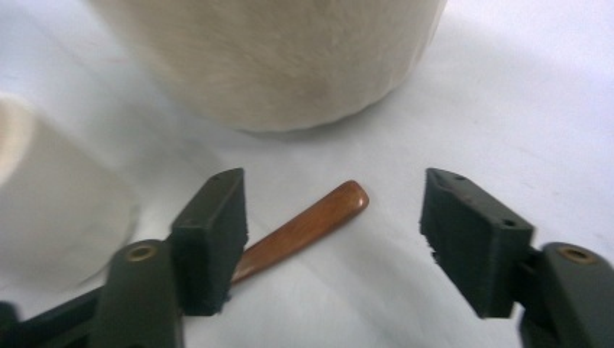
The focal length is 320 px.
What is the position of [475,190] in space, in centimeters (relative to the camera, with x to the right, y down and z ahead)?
(4.4, 0.4, 8.2)

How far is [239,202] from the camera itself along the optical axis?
9.1cm

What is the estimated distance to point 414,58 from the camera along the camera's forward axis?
5.86 inches

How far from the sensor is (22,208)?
105 millimetres

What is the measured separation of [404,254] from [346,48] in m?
0.09

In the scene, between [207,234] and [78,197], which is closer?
[207,234]

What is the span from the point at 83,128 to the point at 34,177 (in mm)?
113

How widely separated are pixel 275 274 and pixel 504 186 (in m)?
0.11

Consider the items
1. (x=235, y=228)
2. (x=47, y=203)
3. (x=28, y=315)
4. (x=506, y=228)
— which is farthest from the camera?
(x=28, y=315)

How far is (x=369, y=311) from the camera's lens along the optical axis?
12.7 centimetres

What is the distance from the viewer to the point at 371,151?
6.42 inches

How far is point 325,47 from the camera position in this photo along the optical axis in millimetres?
111

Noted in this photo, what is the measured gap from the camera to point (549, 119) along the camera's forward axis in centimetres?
15.9

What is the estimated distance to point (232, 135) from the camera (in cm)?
18.0

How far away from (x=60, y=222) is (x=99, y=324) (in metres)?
0.09

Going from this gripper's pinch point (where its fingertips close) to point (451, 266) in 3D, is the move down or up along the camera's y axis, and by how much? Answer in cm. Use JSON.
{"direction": "down", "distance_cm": 1.8}

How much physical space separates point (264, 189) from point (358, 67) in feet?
0.24

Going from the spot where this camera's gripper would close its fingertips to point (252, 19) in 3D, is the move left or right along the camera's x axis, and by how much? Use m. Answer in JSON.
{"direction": "left", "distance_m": 0.025}

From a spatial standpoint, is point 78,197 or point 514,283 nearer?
point 514,283

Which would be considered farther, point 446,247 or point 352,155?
point 352,155

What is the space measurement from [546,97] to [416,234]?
0.11 meters

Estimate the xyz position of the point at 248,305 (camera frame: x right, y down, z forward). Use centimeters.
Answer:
(-2.5, 5.6, 13.4)

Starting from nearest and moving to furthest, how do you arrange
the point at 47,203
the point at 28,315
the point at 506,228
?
the point at 506,228
the point at 47,203
the point at 28,315

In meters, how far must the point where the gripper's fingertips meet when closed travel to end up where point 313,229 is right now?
0.03

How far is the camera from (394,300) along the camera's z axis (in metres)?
0.13

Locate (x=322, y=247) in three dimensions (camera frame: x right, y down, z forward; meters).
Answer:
(0.007, 0.033, 0.142)

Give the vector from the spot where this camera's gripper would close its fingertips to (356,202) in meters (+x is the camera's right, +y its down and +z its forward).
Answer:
(0.014, 0.007, 0.032)
